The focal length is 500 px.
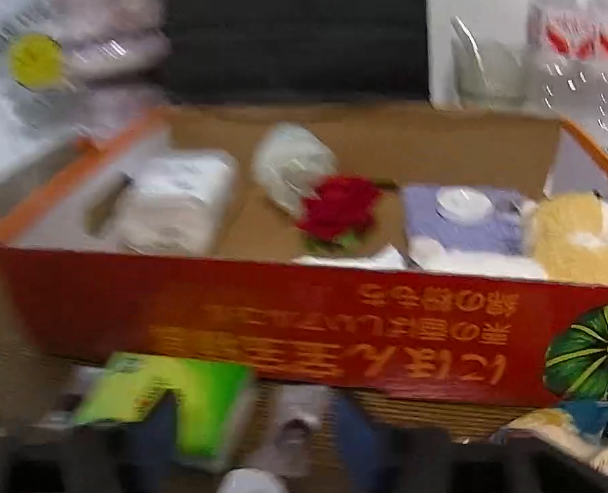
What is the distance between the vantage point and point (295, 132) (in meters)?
0.36

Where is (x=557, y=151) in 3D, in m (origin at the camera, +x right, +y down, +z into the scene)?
(0.201, -0.078, 0.356)

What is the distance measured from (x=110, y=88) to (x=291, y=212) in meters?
0.30

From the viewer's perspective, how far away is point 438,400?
213 millimetres

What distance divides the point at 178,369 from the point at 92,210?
14.6cm

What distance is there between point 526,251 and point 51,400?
0.26 m

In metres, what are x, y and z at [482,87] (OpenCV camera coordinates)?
(0.188, -0.168, 0.485)

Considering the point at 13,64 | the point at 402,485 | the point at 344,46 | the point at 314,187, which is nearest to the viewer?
the point at 402,485

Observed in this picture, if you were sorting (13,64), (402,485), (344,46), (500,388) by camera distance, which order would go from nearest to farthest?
(402,485), (500,388), (344,46), (13,64)

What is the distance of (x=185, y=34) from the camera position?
18.28 inches

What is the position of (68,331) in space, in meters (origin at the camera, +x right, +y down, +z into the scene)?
(-0.120, 0.043, 0.234)

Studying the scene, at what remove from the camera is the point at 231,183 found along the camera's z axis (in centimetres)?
36.0

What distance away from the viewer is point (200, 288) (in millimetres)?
199

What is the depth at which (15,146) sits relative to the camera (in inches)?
24.15

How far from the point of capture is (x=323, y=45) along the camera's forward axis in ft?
1.43

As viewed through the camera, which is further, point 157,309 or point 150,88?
point 150,88

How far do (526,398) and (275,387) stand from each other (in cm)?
11.5

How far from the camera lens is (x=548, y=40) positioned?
16.77 inches

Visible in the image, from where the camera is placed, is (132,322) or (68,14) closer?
(132,322)

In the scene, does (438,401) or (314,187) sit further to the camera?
(314,187)

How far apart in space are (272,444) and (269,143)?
22.3 cm

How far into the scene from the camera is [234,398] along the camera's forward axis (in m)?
0.20
